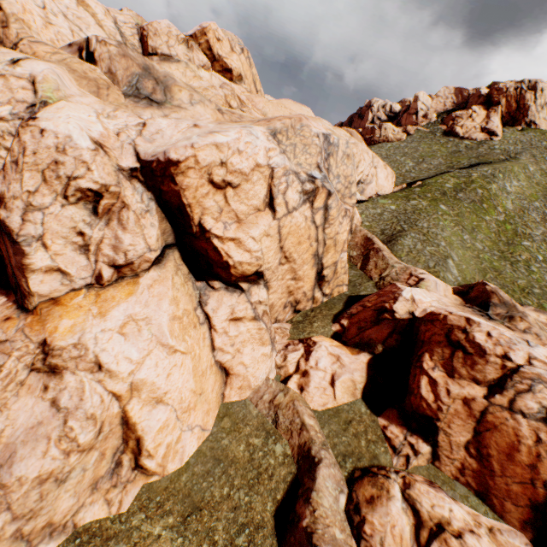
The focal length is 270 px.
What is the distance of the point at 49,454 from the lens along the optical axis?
11000 millimetres

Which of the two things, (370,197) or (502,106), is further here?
(502,106)

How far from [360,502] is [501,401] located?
8974 millimetres

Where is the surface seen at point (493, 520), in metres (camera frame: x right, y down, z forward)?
(10.49, 11.80, 13.04)

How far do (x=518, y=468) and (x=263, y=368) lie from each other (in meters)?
13.9

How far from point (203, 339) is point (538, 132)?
91.5 meters

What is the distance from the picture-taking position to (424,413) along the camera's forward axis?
15633 mm

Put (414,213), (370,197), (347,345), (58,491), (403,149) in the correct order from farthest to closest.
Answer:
(403,149)
(370,197)
(414,213)
(347,345)
(58,491)

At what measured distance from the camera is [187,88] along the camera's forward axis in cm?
2316

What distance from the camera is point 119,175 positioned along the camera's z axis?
51.3 feet

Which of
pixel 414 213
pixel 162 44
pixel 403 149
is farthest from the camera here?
pixel 403 149

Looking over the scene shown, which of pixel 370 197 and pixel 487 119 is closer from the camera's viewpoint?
pixel 370 197

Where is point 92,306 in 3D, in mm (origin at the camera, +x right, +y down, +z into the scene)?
(-9578, 1744, 14492)

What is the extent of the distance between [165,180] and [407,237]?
1141 inches

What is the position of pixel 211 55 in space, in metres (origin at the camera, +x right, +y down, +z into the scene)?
(-7.83, -27.49, 34.56)

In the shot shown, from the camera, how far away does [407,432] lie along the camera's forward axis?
1595cm

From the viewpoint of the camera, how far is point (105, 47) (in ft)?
67.9

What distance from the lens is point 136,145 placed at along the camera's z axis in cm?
1686

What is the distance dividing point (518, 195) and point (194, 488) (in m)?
58.7

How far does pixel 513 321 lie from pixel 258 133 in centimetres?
2499

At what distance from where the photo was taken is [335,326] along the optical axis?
77.0 feet

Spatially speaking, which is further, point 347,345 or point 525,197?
point 525,197

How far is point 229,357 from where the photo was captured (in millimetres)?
17938
